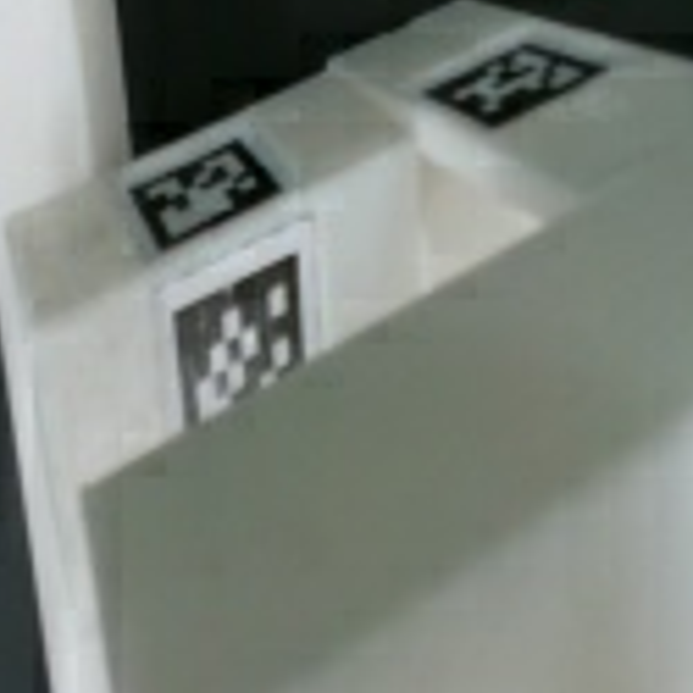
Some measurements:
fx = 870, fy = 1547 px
The spot at <640, 296> is at a depth of 10.7 centimetres.
The spot at <74, 363> appears at a camera distance of 12.5 centimetres.
Looking at the spot at <673, 534> and the spot at <512, 191>, the camera sits closer to the spot at <673, 534>.
Between the spot at <257, 324> and the spot at <346, 52>, the object deeper in the scene is the spot at <346, 52>.
Going straight from the spot at <640, 296> to the spot at <252, 263> covers 5.5 centimetres.
